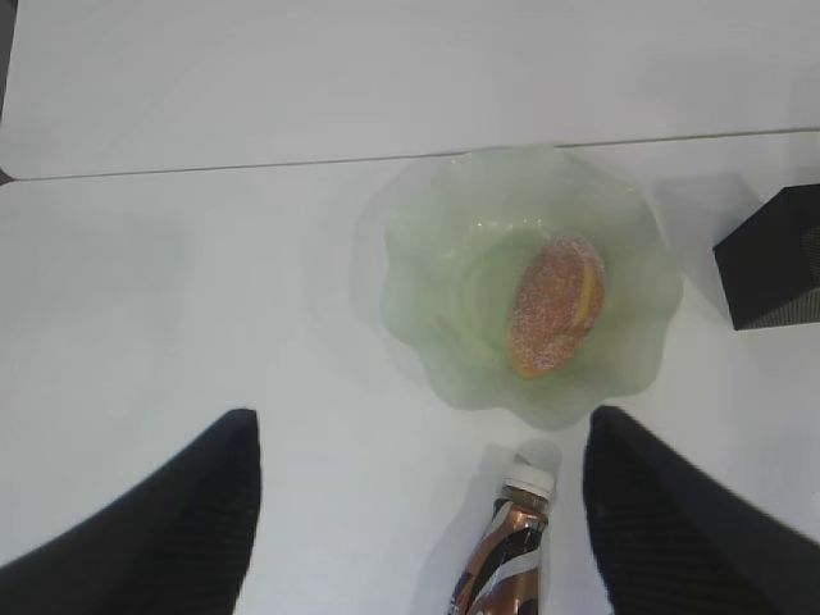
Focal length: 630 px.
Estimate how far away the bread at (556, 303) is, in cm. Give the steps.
Physical size ≈ 11.3 cm
Edge pixels: (521, 374), (588, 241)
Size in pixels = √((588 - 521)² + (374 - 241)²) = 149 px
Depth = focal length × physical size / size in pixels = 630 × 11.3 / 149 = 47.8 cm
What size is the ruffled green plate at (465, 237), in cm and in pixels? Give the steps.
Physical size ≈ 21.2 cm
Edge pixels: (387, 248), (671, 317)
Size in pixels = √((671 - 387)² + (317 - 248)²) = 292 px
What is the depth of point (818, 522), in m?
0.458
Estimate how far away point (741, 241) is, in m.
0.480
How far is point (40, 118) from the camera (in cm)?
57.0
